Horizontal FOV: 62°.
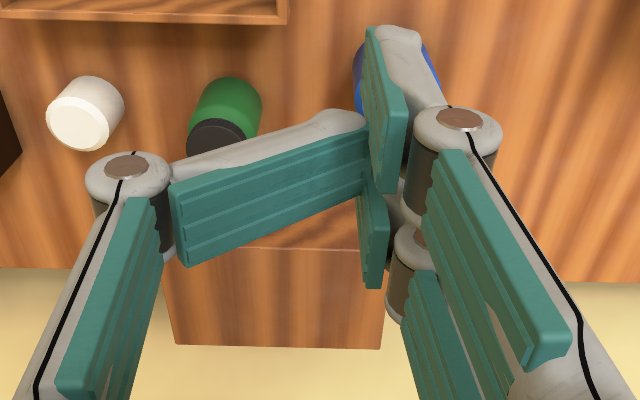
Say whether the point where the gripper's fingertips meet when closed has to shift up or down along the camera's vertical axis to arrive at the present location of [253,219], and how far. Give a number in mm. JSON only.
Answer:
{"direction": "down", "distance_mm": 20}

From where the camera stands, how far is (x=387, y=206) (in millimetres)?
116

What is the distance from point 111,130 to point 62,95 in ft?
0.16

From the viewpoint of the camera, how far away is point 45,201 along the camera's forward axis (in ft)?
1.93

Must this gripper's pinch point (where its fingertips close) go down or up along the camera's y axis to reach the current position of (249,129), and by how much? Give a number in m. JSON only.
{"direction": "up", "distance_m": 0.045}

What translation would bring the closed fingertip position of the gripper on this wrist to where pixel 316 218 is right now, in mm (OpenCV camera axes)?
(-3, 32, 339)

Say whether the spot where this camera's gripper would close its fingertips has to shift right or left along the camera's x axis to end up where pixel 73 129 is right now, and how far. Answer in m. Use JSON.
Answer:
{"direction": "left", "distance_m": 0.222}

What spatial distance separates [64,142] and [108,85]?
0.07 m

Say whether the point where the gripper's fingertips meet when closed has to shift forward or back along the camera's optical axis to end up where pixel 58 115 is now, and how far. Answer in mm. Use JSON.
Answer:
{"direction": "forward", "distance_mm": 338}

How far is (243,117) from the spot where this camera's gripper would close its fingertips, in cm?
33.1

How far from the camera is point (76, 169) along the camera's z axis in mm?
561

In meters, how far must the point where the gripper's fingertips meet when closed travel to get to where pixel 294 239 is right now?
0.32

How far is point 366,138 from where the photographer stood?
0.12 m

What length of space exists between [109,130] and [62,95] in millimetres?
48

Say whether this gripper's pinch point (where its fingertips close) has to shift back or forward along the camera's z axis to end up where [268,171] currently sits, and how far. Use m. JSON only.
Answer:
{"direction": "back", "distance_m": 0.027}

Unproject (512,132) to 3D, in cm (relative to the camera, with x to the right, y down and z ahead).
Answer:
(19.2, -6.7, 52.7)

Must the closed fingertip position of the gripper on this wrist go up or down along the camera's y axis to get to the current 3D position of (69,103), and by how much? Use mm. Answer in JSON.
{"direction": "up", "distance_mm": 69}

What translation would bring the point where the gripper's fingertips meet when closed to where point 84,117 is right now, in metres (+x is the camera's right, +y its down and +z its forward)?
(-0.208, -0.057, 0.338)

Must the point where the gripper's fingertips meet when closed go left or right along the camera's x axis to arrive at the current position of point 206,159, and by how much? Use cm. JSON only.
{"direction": "left", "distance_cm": 2.1}

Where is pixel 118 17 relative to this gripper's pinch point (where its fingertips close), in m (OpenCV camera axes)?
(-0.150, -0.121, 0.265)
